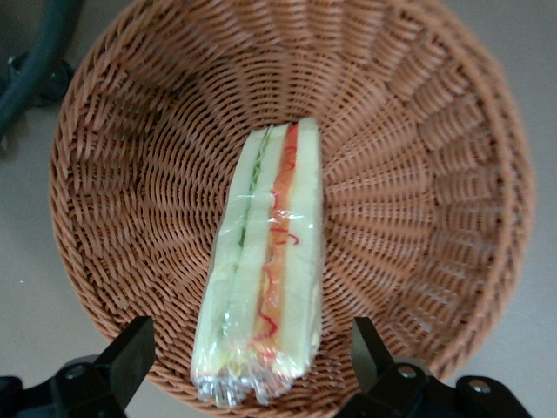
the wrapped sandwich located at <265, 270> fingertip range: 29 mm
